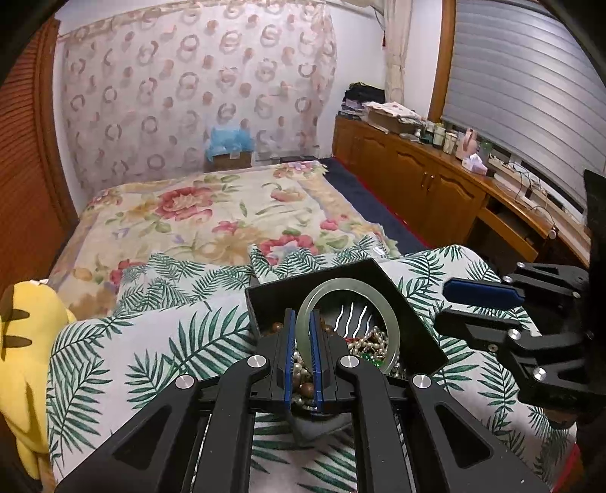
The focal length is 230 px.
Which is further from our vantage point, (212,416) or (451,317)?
(451,317)

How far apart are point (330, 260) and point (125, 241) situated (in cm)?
74.1

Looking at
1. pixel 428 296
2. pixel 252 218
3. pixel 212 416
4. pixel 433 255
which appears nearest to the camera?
pixel 212 416

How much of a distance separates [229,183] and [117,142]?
47.56 inches

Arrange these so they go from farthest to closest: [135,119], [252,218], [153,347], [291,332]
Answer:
[135,119], [252,218], [153,347], [291,332]

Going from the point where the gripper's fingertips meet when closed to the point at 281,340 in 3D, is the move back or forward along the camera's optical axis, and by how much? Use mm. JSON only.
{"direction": "back", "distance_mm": 34}

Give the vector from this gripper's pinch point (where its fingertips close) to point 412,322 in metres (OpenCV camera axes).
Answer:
(0.096, 0.020, 0.051)

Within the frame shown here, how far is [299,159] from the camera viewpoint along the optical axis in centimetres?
197.2

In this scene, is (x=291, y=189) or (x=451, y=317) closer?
(x=451, y=317)

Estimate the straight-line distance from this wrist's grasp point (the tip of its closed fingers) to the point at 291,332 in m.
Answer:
0.029

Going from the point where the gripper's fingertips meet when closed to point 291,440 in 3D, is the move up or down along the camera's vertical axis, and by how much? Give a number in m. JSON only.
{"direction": "down", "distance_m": 0.109}

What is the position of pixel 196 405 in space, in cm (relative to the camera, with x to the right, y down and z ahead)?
(-3.5, 4.9, 6.0)

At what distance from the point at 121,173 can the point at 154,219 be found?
1.169 m

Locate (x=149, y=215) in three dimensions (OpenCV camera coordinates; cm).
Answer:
(-64.6, -18.0, 81.6)

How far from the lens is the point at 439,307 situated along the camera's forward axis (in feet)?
0.840

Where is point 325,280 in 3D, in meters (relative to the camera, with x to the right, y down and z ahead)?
(0.020, 0.020, 0.212)

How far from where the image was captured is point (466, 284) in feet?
0.400

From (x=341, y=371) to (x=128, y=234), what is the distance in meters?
0.936

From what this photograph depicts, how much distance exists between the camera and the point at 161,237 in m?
0.723

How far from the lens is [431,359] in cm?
16.0

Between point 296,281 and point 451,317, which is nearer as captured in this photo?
point 451,317

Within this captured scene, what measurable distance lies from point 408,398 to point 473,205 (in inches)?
52.12

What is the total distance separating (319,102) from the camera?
5.600 feet

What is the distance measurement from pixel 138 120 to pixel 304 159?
1.493m

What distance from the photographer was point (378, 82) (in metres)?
1.702

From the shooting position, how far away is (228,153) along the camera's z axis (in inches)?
62.06

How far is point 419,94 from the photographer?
4.593ft
